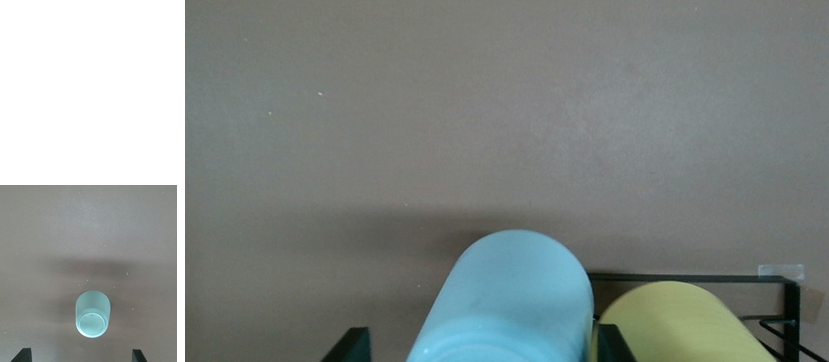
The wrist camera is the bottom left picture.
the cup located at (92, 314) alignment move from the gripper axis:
Right by 0.3in / up by 0.2in.
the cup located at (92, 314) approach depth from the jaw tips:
5.0in.
